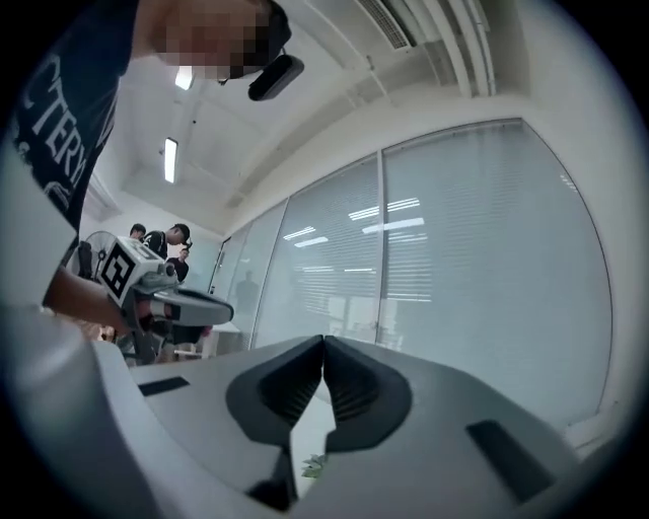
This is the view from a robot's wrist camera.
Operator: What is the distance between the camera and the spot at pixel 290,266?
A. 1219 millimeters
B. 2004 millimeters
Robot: A.
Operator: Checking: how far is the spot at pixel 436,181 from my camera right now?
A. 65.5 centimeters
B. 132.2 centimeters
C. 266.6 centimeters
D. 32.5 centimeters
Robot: A.
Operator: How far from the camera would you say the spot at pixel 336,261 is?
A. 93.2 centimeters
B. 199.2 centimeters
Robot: A.
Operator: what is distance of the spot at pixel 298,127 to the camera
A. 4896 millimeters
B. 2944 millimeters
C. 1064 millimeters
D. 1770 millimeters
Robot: D.
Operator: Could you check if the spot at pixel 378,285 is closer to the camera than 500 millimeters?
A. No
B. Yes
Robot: A.
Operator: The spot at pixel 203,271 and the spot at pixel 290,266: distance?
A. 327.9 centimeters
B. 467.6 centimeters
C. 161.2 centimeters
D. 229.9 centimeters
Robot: A.
